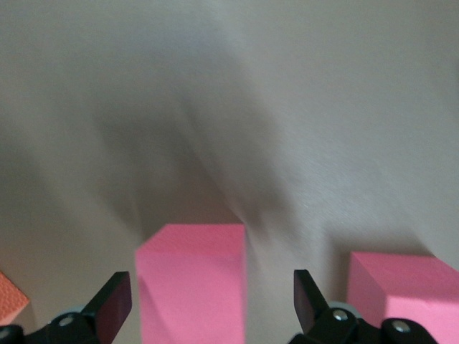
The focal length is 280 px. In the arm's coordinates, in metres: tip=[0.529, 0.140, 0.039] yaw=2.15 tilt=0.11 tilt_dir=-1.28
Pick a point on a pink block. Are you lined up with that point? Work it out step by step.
Pink block: at (190, 266)
Going straight down, the gripper lands at: (212, 274)
Error right in the picture ≈ -0.010 m
Error up in the picture ≈ 0.010 m
Picture right, in the arm's axes = (cos(yaw), sin(yaw)) = (cos(2.15), sin(2.15)) = (-0.547, 0.837)
Picture up, in the arm's axes = (-sin(yaw), cos(yaw)) = (-0.837, -0.547)
Move = error right × picture right + error up × picture up = -0.010 × (-0.547, 0.837) + 0.010 × (-0.837, -0.547) = (-0.003, -0.014) m
Target = tip + move = (0.529, 0.140) + (-0.003, -0.014) = (0.526, 0.126) m
Distance to move = √((-0.003)² + (-0.014)²) = 0.014 m
Lined up (within 0.02 m)? 0.014 < 0.02, so yes
